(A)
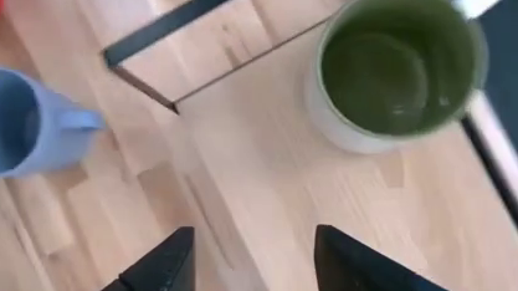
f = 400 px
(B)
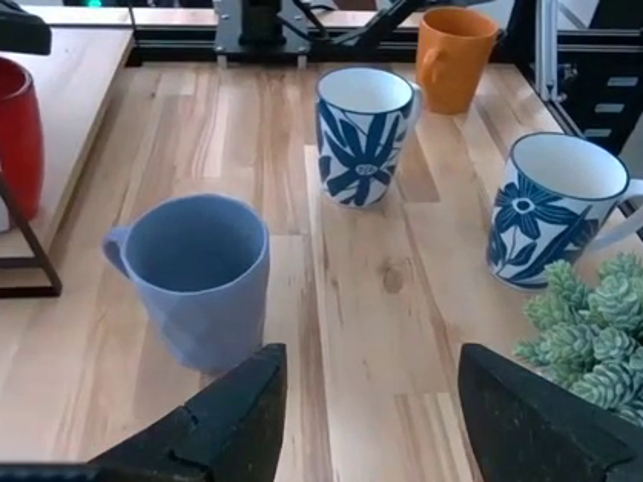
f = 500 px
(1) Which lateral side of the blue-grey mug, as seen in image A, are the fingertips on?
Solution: right
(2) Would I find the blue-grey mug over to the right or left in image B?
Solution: left
